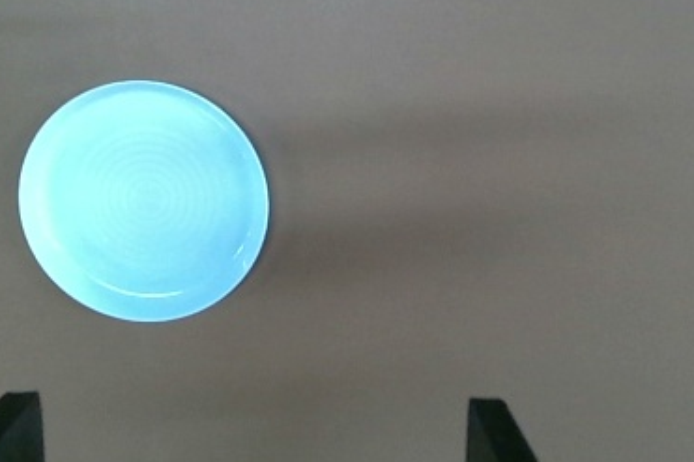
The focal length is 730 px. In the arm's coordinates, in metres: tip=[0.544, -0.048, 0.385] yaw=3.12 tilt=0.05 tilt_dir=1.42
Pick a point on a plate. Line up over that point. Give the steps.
Plate: pixel (141, 182)
Going straight down, the gripper lands at: (293, 146)
Gap right in the image ≈ -0.115 m
Gap up in the image ≈ -0.026 m
Image right, in the arm's axes = (cos(yaw), sin(yaw)) = (cos(3.12), sin(3.12)) = (-1.000, 0.022)
Image up, in the arm's axes = (-sin(yaw), cos(yaw)) = (-0.022, -1.000)
Move = gap right × image right + gap up × image up = -0.115 × (-1.000, 0.022) + (-0.026) × (-0.022, -1.000) = (0.116, 0.023) m
New position = tip + move = (0.544, -0.048) + (0.116, 0.023) = (0.660, -0.025) m
Length of the move = √(0.116² + 0.023²) = 0.118 m
Lined up before moving (within 0.02 m)? 0.118 ≥ 0.02, so no
